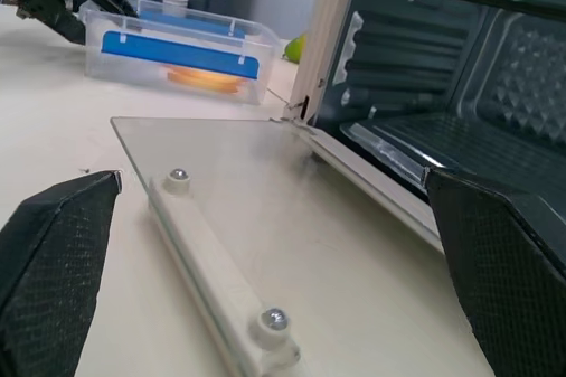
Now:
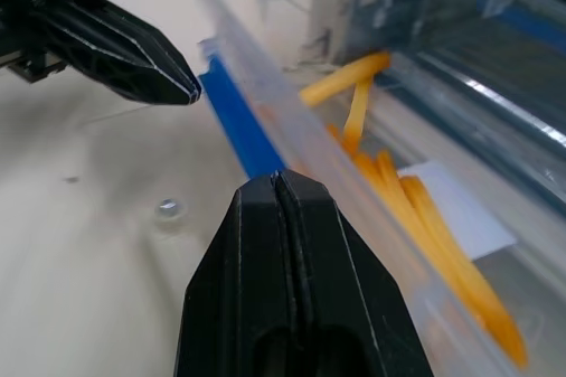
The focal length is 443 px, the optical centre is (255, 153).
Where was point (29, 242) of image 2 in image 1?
hidden
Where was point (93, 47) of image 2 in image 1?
moved
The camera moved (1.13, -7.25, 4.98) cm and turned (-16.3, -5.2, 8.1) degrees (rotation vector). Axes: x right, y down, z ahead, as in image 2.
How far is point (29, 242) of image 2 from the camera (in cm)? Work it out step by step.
Match in image 1: hidden, so can't triangulate
Estimated depth ≈ 20.6 cm
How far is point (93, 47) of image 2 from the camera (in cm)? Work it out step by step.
Match in image 1: it moved, so can't triangulate
Estimated depth ≈ 16.4 cm
